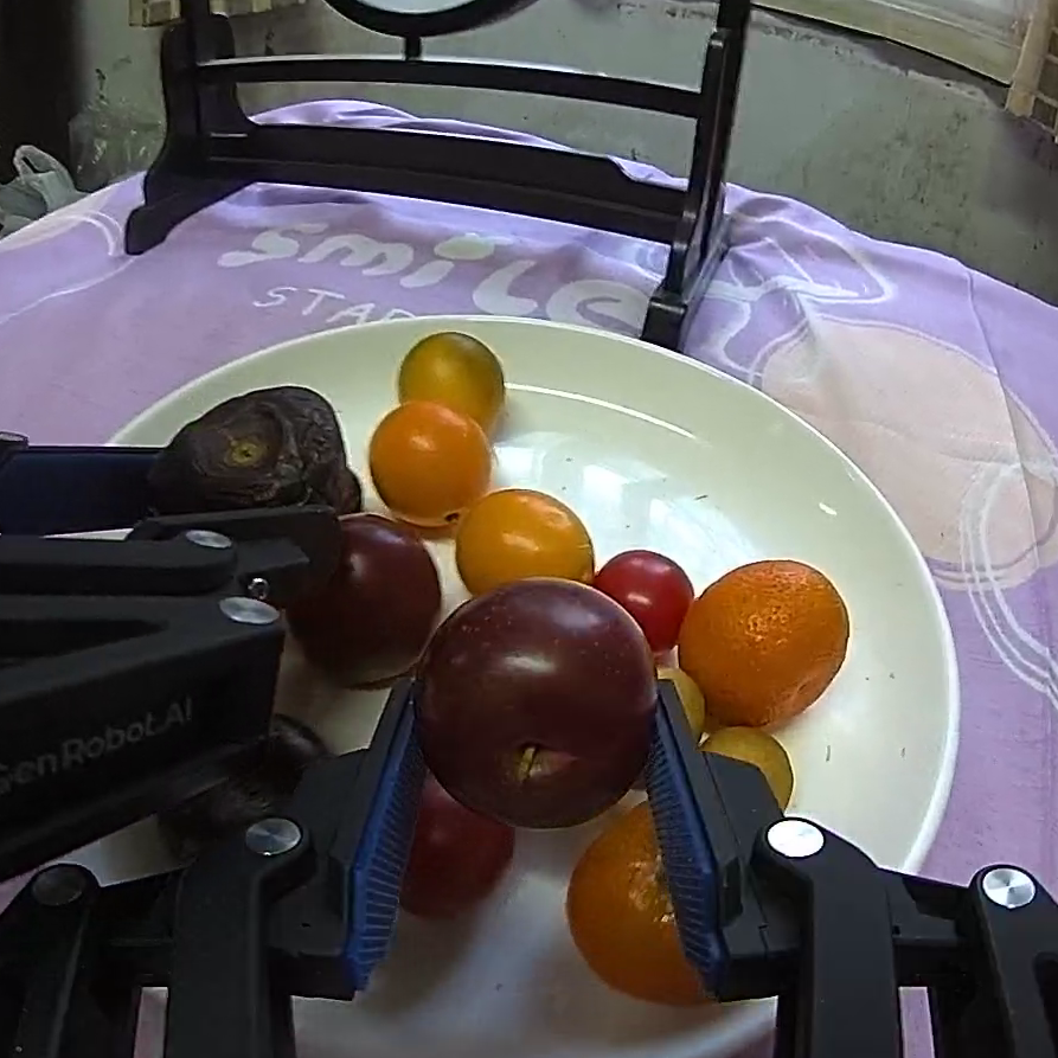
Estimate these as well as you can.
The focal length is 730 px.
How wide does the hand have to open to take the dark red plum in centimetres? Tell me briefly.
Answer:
Best guess: 3.4 cm.
